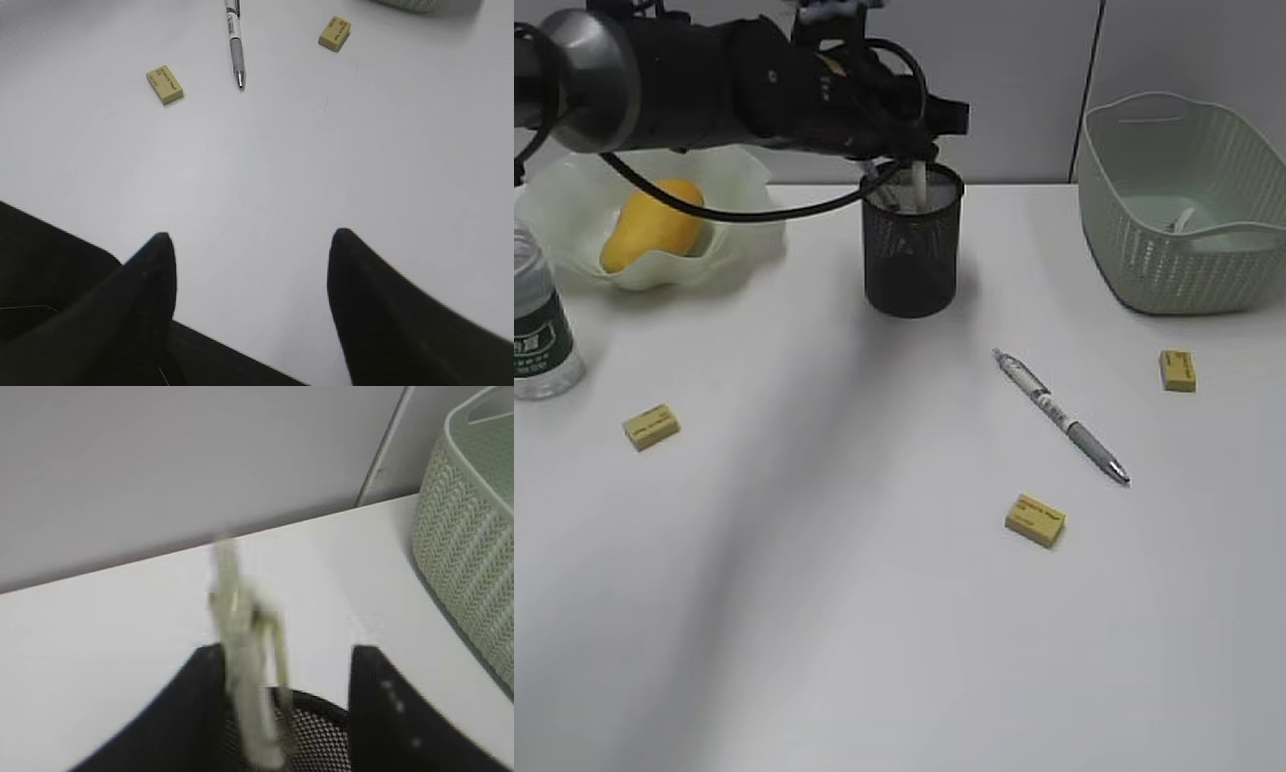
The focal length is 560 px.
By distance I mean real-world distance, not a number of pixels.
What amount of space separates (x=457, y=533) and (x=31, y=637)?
8.42 inches

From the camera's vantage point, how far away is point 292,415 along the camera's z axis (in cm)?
28.3

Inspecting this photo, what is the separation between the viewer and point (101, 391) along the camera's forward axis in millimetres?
224

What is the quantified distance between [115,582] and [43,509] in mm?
56

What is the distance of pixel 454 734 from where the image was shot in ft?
0.28

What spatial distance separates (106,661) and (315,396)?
166 millimetres

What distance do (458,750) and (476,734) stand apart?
8.74 inches

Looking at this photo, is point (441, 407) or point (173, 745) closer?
point (173, 745)

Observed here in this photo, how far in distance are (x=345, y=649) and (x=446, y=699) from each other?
0.06m

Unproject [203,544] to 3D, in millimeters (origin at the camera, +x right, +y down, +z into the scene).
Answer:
(-32, -21, 334)

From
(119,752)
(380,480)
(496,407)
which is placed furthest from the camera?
(380,480)

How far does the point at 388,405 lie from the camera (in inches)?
12.20

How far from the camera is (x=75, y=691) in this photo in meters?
0.26

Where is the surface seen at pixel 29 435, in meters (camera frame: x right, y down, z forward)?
(-0.091, -0.058, 0.226)

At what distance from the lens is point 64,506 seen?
0.26m

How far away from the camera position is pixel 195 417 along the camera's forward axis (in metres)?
0.26

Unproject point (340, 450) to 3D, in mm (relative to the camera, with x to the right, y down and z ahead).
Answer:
(49, -76, 323)

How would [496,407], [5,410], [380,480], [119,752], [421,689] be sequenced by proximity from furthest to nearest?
1. [380,480]
2. [496,407]
3. [421,689]
4. [5,410]
5. [119,752]

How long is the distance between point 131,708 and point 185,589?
70 mm

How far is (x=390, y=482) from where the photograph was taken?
0.37m

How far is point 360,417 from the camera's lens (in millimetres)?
307

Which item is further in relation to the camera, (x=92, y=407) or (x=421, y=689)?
(x=421, y=689)

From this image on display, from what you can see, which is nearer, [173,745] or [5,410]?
[173,745]
